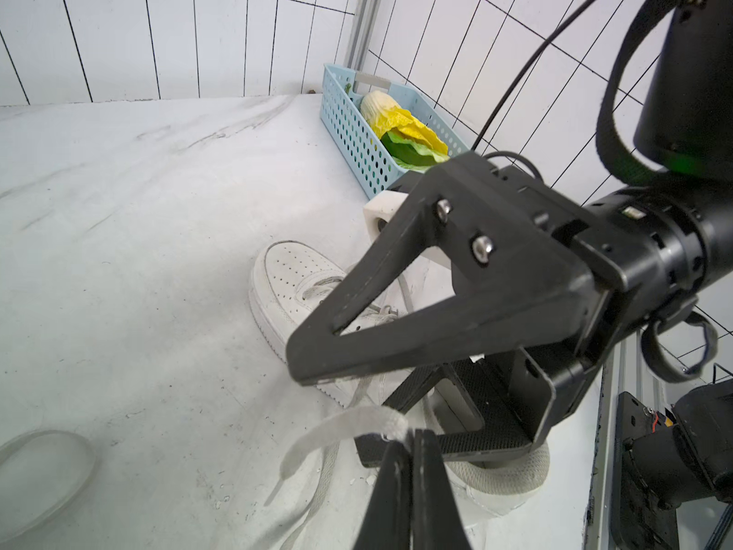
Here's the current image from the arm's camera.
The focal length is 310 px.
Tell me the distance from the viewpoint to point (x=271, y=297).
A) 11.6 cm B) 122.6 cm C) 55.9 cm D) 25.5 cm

D

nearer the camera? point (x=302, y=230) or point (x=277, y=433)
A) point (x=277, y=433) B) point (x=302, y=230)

A

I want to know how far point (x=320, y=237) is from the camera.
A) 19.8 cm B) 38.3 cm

B

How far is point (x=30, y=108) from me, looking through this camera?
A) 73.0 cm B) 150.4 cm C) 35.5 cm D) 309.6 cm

C

